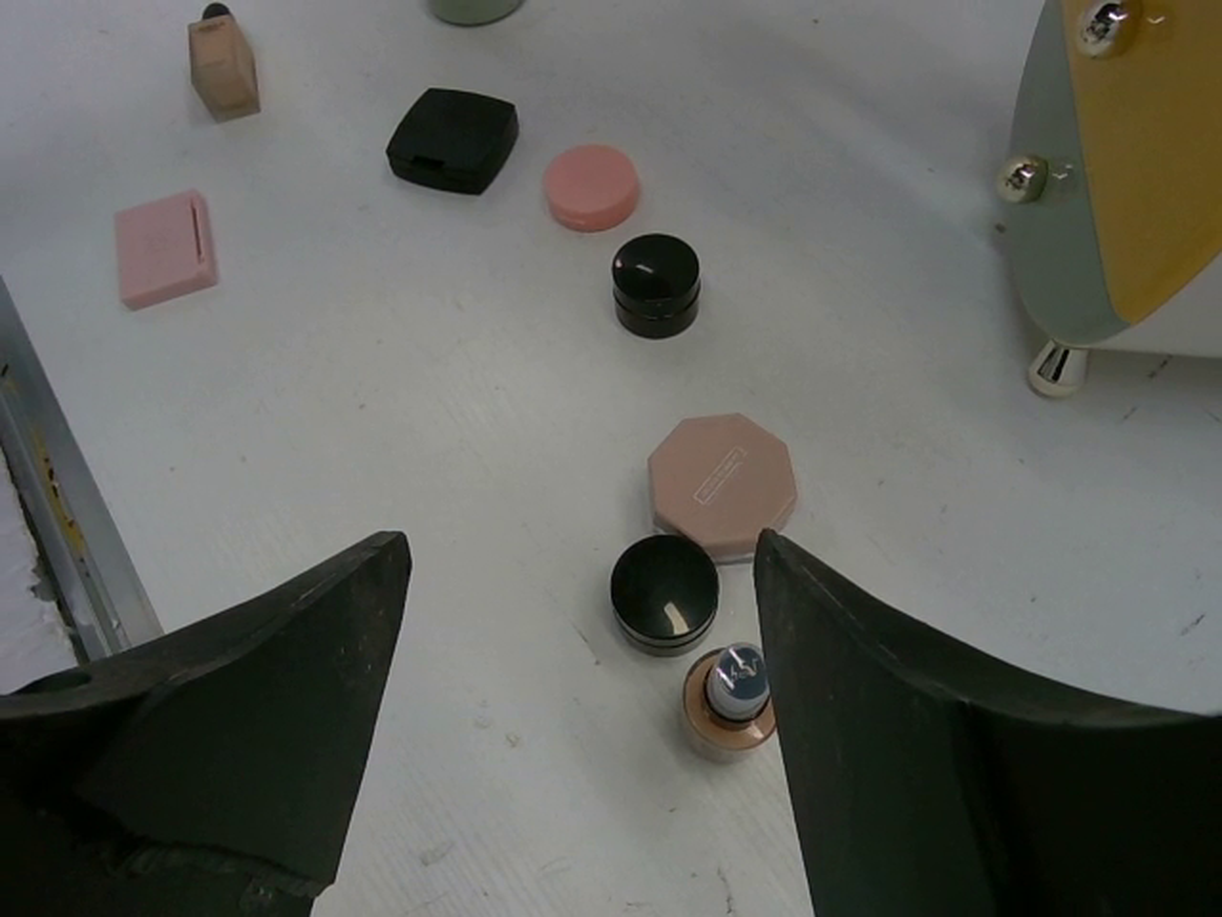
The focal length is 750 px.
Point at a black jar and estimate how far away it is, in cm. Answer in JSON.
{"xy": [665, 595], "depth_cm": 30.7}
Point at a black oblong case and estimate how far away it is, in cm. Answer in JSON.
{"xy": [453, 140], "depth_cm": 45.1}
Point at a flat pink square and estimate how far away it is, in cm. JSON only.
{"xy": [163, 247], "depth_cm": 44.5}
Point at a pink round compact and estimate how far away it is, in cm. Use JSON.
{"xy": [592, 186], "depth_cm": 43.2}
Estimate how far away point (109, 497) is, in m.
0.38
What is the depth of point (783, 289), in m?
0.41
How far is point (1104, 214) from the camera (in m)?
0.29
